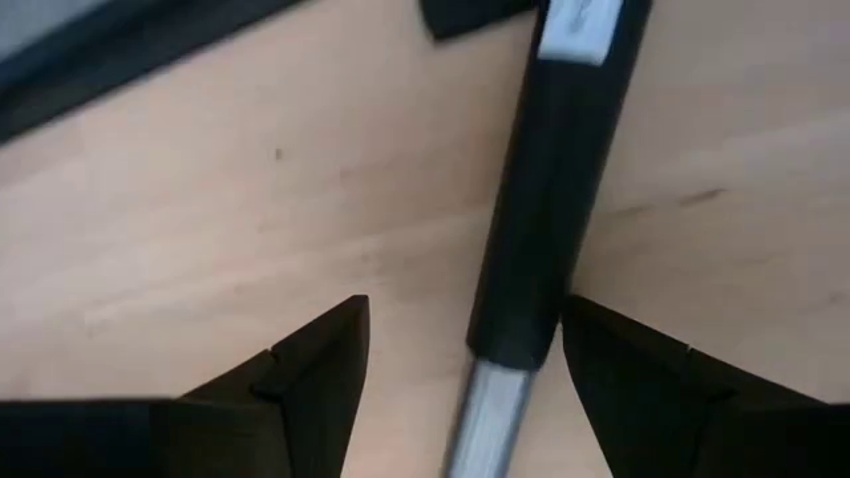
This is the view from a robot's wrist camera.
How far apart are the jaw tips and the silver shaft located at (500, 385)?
1.8 centimetres

